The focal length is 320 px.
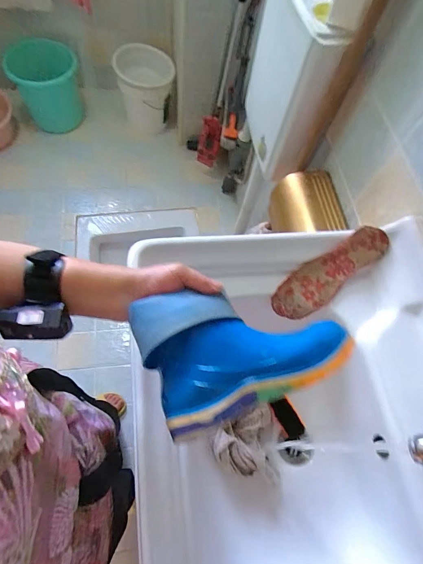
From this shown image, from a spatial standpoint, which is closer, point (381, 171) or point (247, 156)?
point (381, 171)

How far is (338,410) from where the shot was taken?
0.52 meters

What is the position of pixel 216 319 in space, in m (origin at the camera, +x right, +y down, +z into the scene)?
(0.003, 0.039, 0.318)

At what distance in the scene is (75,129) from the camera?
1.65 metres

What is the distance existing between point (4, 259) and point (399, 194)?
0.63 metres

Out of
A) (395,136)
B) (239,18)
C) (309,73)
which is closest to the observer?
(395,136)

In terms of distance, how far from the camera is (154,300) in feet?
1.09

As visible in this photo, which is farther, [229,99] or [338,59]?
[229,99]

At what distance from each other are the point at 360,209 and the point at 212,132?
0.91m

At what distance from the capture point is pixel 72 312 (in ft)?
1.13

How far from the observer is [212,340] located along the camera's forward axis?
30.9cm

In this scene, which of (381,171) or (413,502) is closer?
(413,502)

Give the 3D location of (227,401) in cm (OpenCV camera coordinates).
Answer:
(1.4, 11.1, 28.6)

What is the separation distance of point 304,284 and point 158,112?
1.46 m

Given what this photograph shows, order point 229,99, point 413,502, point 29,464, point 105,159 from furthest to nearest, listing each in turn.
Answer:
point 105,159 > point 229,99 > point 413,502 > point 29,464

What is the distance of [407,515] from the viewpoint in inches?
16.93

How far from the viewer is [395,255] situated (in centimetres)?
55.2

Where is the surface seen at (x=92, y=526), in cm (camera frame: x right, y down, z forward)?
(-12.9, 26.4, 31.7)

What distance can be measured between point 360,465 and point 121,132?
1.81 m

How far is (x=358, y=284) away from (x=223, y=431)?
1.099 ft

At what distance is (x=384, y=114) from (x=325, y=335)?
0.54 meters

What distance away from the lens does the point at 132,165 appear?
69.85 inches

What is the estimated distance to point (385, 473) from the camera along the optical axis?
46.4cm
